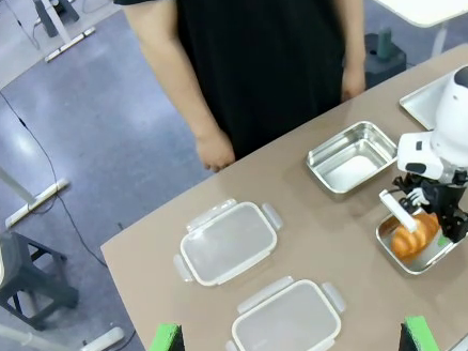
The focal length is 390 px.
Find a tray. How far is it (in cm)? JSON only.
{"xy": [360, 152], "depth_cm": 87.9}
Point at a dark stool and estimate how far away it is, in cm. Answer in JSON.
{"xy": [22, 276], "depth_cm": 137.2}
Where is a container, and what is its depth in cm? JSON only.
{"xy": [286, 326], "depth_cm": 71.0}
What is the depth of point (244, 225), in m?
0.80
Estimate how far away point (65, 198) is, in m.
1.98
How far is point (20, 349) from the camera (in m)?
1.64
